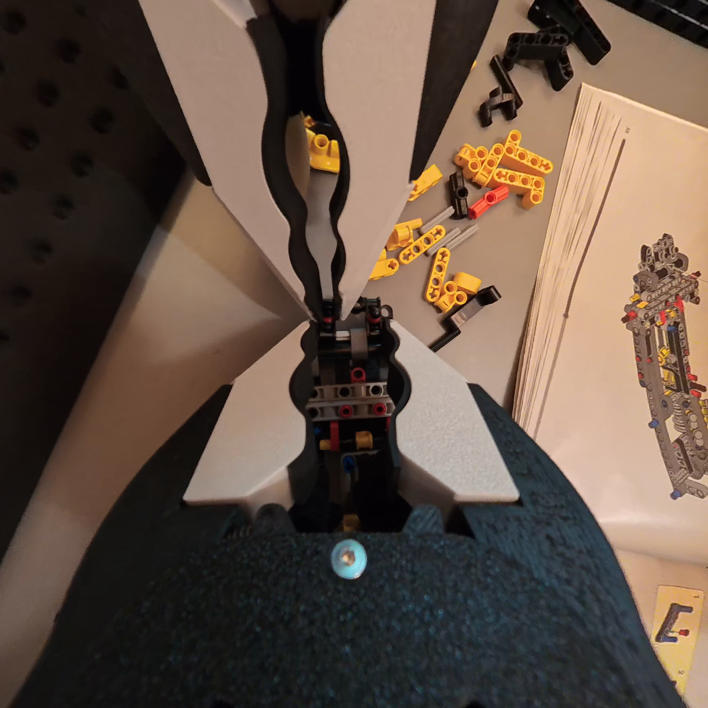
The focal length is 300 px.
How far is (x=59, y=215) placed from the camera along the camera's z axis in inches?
5.20

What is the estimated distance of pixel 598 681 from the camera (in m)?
0.038

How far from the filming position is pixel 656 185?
0.187m

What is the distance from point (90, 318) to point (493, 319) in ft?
0.697

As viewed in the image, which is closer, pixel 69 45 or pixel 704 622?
pixel 69 45

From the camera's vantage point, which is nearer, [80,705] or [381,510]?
[80,705]

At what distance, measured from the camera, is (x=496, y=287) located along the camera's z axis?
178 millimetres

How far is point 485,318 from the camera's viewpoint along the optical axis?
0.177m

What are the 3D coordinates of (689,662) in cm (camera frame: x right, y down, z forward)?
(21.2, 19.5, 18.8)

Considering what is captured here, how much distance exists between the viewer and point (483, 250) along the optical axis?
6.95 inches

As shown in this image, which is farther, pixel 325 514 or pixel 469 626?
pixel 325 514

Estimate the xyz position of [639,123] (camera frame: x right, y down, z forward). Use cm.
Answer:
(17.8, -14.4, 18.6)

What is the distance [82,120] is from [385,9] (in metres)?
0.149

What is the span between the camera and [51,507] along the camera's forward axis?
5.89 inches

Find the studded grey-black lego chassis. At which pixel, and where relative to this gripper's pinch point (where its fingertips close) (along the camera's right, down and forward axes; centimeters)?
[350,398], offset (-0.1, 3.8, -0.3)

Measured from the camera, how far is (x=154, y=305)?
15.5 cm

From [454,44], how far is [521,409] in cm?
16.3

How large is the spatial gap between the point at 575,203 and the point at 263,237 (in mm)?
192
